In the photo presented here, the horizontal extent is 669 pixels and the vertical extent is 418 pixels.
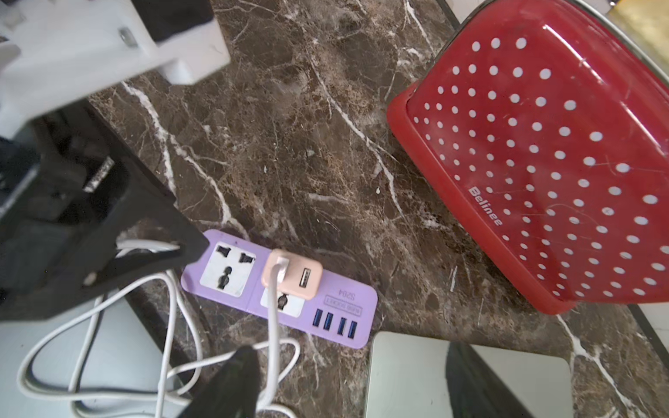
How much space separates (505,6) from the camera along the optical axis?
0.18m

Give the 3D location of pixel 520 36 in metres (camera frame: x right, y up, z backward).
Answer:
(0.120, 0.103, -0.174)

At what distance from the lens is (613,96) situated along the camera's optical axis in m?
0.15

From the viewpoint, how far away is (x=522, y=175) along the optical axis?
0.741 feet

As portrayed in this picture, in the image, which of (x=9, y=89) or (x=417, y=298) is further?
(x=417, y=298)

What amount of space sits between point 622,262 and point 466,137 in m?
0.14

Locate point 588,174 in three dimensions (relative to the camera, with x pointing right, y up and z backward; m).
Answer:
(0.172, 0.022, -0.186)

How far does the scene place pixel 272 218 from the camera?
294mm

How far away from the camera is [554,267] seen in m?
0.26

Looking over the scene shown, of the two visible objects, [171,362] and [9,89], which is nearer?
[9,89]

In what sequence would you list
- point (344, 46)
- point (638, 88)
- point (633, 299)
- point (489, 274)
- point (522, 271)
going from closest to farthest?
point (638, 88) → point (633, 299) → point (522, 271) → point (489, 274) → point (344, 46)

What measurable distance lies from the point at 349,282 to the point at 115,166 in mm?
187

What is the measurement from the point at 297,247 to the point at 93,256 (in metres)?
0.18

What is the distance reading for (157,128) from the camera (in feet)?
0.97

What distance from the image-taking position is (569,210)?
21.1 centimetres

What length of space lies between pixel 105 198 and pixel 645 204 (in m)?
0.29

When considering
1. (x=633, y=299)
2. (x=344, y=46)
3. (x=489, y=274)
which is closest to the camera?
(x=633, y=299)

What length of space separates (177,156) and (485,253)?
1.113ft

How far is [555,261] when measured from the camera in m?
0.25

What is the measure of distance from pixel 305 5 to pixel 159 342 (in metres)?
0.37

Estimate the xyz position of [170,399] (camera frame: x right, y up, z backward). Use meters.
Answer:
(-0.122, -0.132, -0.235)

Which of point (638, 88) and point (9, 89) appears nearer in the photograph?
point (9, 89)

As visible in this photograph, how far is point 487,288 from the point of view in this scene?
0.32 meters
